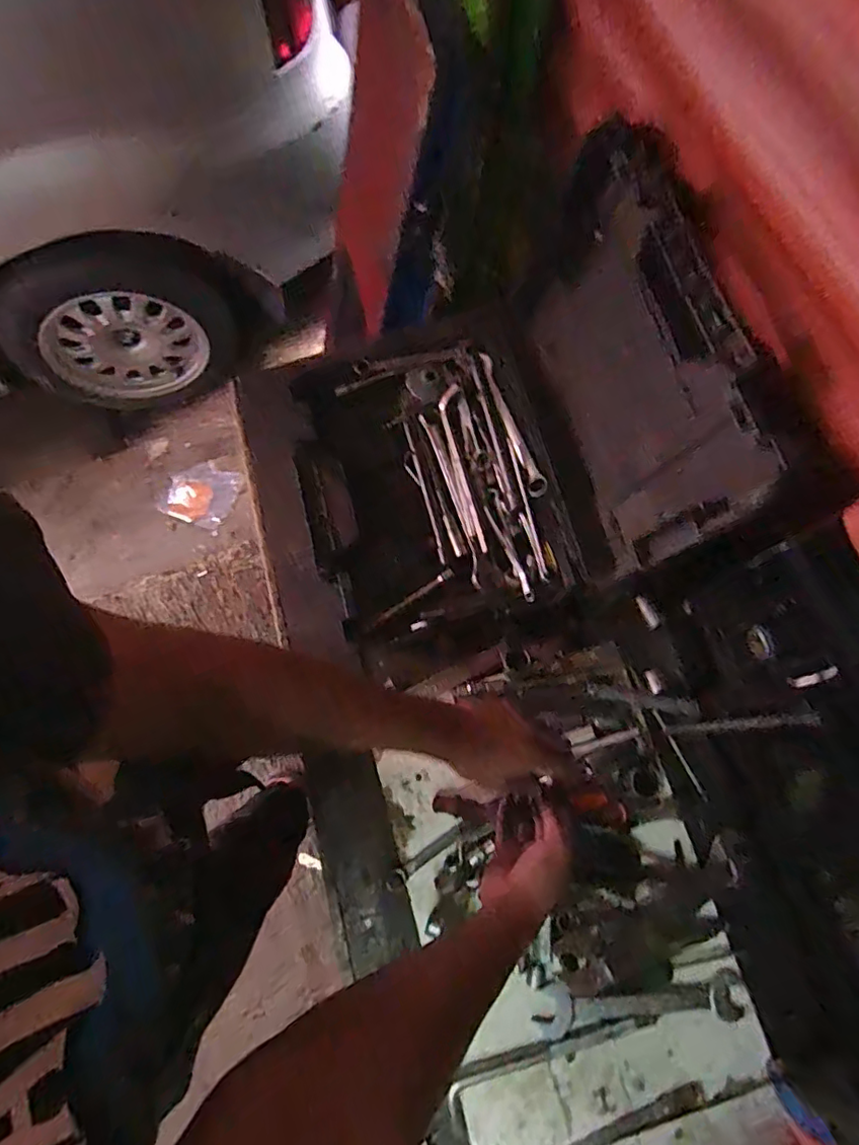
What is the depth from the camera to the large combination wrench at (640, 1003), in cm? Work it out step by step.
Edge pixels: (530, 1017), (734, 995)
Actual span across the view: about 24.5 cm
Apparent span = sqrt((734 - 530)^2 + (1017 - 995)^2) = 205 px
Focal length: about 570 px
Distance = focal length * actual span / apparent span = 570 * 24.5 / 205 = 68.1 cm
